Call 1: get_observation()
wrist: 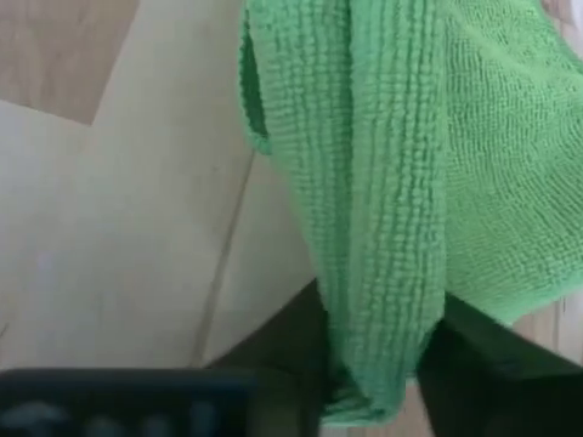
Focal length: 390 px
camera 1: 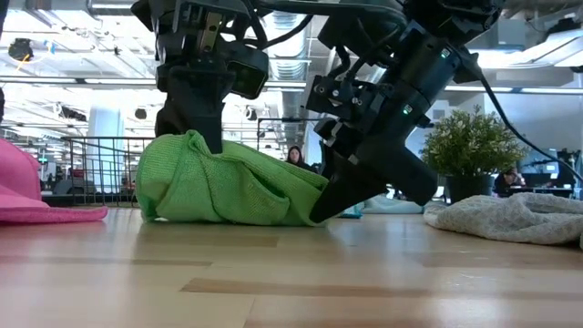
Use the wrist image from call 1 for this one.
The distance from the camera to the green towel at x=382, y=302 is 0.08 m.
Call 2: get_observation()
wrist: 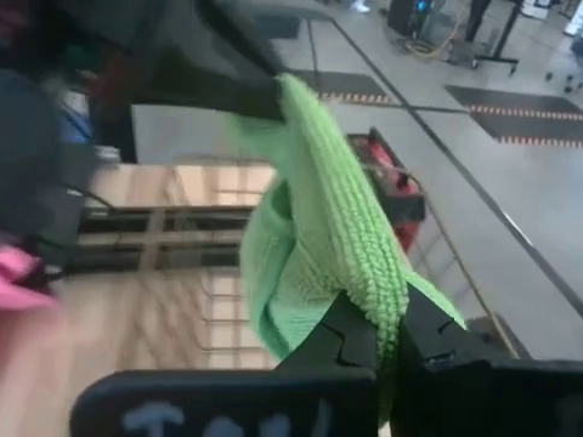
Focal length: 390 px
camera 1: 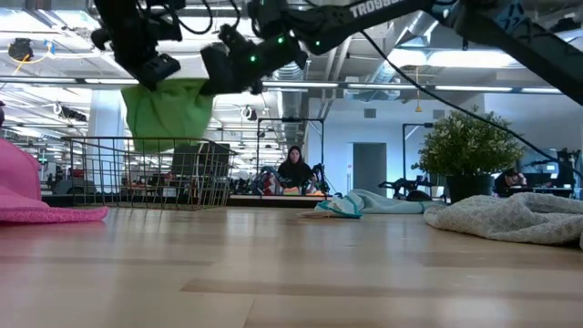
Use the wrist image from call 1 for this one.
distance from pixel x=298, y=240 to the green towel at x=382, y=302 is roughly 0.05 m
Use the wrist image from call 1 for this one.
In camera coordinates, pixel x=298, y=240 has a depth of 0.12 m.
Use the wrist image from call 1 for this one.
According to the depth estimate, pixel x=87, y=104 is 0.11 m from the camera.
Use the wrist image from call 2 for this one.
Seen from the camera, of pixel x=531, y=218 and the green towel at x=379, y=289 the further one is pixel x=531, y=218.
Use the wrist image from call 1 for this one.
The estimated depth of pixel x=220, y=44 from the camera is 0.13 m.
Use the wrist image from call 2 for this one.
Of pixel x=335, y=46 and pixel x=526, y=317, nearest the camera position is pixel x=526, y=317.
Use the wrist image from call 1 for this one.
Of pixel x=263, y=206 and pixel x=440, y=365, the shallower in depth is pixel x=440, y=365.
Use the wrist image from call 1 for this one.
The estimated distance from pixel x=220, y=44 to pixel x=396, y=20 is 0.07 m.
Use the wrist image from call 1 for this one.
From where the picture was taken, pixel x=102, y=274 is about 0.10 m away.
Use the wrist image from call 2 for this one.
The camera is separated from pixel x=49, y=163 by 0.10 m.
